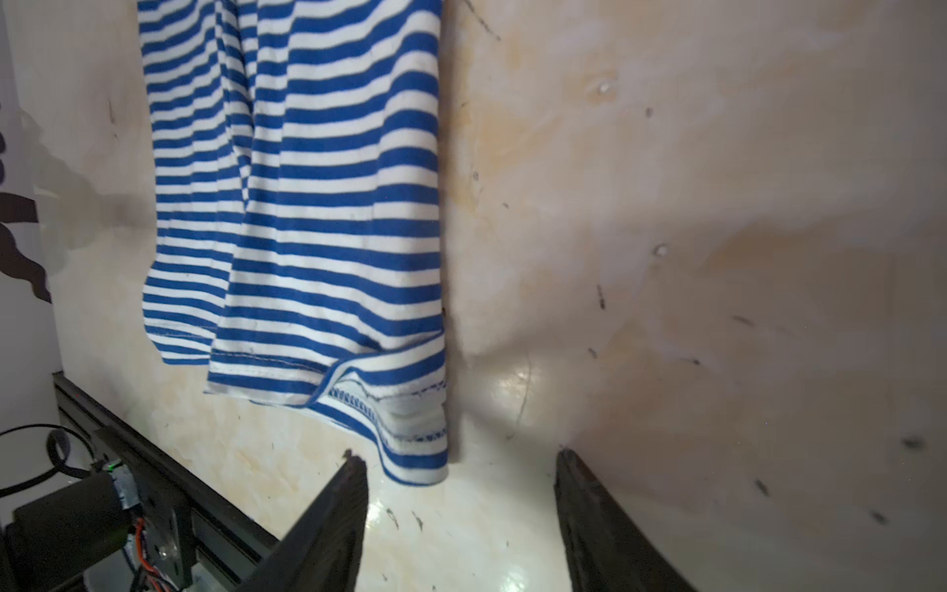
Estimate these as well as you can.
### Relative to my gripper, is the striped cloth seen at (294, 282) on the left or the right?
left

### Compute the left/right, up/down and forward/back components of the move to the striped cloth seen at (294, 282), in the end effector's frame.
2.7 inches to the left; 1.0 inches up; 2.5 inches forward

